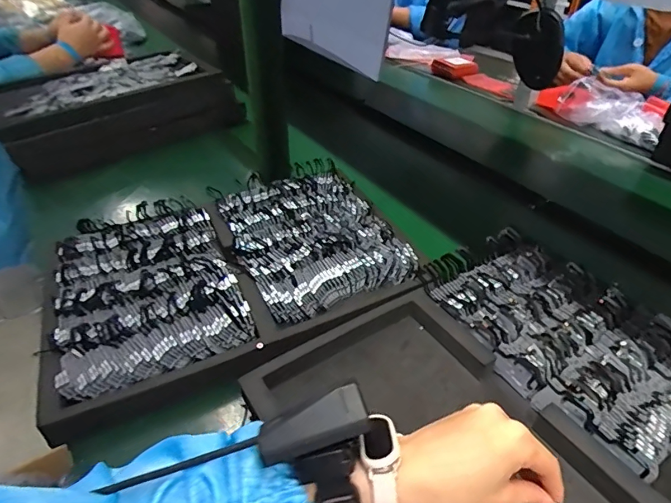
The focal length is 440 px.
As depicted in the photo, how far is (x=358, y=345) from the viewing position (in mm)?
475

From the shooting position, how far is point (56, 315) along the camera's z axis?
489mm

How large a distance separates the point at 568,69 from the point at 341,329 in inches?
43.64

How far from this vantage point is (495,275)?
1.713ft

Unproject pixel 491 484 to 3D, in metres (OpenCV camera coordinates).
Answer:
(0.096, 0.143, 0.269)

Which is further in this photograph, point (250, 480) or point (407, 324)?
point (407, 324)

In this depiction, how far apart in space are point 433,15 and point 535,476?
92.8 cm

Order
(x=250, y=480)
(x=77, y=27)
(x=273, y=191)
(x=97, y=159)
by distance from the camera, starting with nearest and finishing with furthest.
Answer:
(x=250, y=480) → (x=273, y=191) → (x=97, y=159) → (x=77, y=27)

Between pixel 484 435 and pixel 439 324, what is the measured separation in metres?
0.194

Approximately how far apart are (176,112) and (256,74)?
0.872 feet

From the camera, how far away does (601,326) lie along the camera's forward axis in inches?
18.18

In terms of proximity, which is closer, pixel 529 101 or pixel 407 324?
pixel 407 324

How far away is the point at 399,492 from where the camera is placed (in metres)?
0.271

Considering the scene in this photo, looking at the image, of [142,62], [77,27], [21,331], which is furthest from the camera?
[21,331]

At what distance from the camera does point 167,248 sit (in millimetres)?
565

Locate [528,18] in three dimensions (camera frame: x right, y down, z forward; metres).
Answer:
(0.425, -0.514, 0.952)

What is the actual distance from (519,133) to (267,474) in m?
1.061

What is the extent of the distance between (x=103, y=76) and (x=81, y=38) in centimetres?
46.2

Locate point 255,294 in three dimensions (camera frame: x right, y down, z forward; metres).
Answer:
(-0.092, 0.050, 0.507)

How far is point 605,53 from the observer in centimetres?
129.7

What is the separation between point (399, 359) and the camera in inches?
18.34

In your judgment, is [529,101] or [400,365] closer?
[400,365]

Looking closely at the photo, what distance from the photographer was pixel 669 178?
818 millimetres
